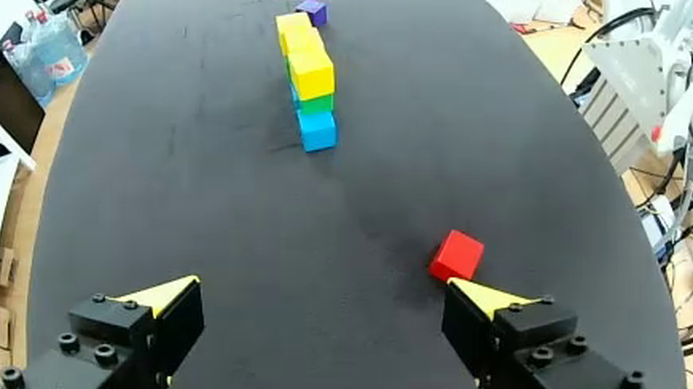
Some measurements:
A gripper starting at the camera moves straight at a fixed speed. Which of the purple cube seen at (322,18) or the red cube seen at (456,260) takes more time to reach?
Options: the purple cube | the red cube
the purple cube
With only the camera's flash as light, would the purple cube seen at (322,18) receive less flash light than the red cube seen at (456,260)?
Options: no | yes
yes
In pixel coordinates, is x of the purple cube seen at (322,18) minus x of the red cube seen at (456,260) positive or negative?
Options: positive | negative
negative
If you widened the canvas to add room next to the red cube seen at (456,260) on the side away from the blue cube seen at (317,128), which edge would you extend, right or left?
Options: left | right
right
